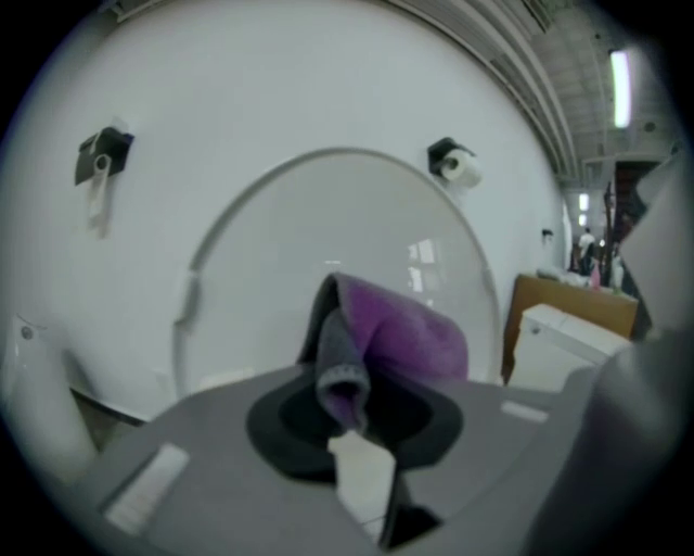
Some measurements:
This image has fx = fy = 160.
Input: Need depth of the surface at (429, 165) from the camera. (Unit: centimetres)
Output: Its depth is about 44.7 cm.
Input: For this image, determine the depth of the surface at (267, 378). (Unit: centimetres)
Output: I'd say 7.3 cm.
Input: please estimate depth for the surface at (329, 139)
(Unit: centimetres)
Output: It's about 34.6 cm away.
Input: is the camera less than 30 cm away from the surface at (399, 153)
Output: no
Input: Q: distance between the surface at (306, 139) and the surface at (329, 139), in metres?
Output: My estimate is 0.059 m.
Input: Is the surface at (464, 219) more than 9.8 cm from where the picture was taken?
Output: yes
